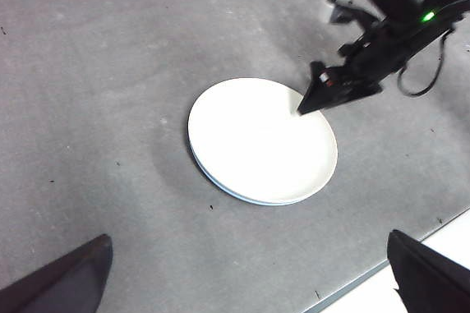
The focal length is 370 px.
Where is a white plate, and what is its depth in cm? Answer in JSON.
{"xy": [268, 154], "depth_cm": 50.1}
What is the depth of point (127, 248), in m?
0.40
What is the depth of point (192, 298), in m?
0.39
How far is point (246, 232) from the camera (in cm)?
44.4
